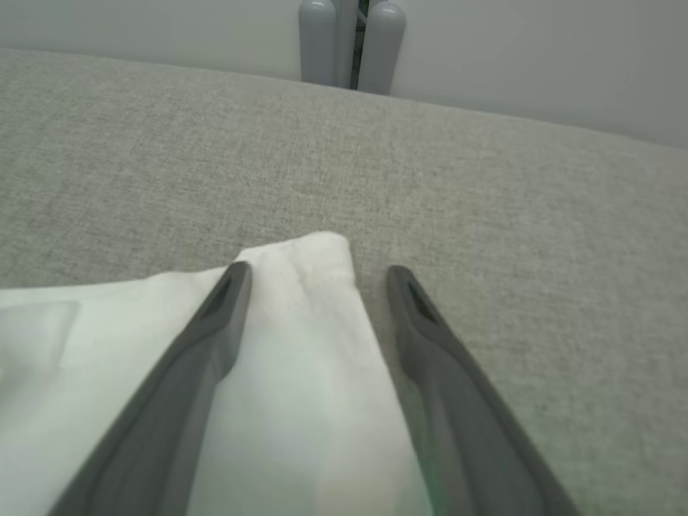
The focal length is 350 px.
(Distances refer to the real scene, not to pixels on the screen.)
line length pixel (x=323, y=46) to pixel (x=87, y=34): 11.8 inches
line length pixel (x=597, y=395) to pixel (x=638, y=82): 16.1 inches
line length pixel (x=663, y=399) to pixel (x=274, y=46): 16.7 inches
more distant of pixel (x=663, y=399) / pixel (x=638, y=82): Pixel (x=638, y=82)
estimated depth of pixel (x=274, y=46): 14.8 inches
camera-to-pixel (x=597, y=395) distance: 3.8 inches
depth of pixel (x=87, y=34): 15.5 inches
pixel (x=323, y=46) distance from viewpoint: 14.2 inches
